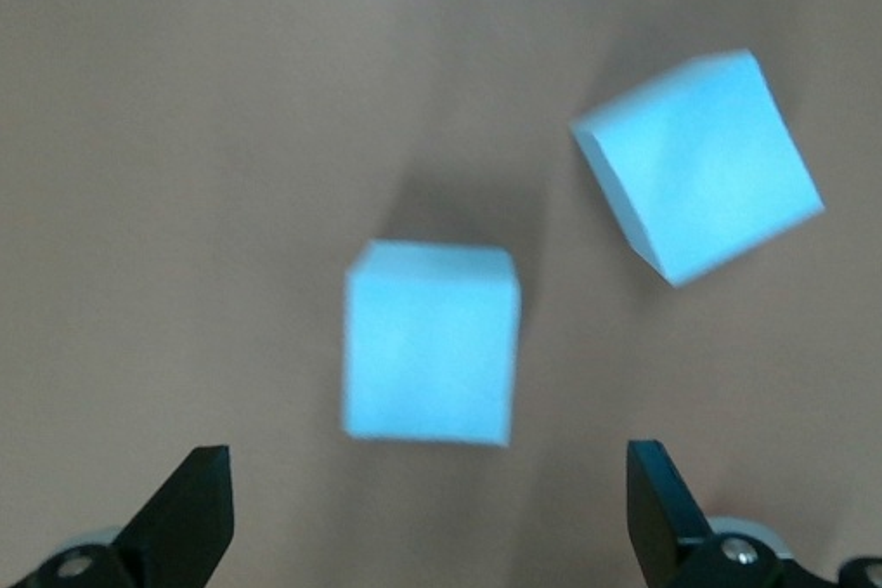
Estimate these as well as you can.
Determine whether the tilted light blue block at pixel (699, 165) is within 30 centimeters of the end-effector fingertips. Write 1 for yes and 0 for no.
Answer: 1
